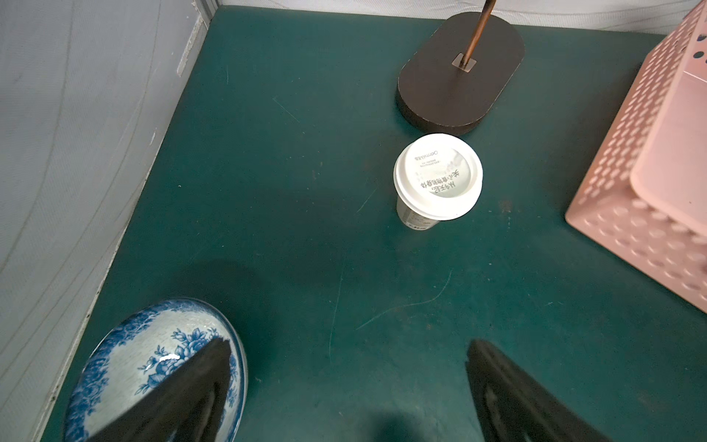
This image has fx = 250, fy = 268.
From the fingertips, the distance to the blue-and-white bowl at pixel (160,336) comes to 7.8 inches.
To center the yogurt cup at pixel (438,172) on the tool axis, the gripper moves 2.9 inches right and 0.9 inches up.
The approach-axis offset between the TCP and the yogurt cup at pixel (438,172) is 5.3 inches.
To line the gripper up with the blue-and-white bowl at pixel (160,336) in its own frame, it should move 6.2 inches left and 3.6 inches down.
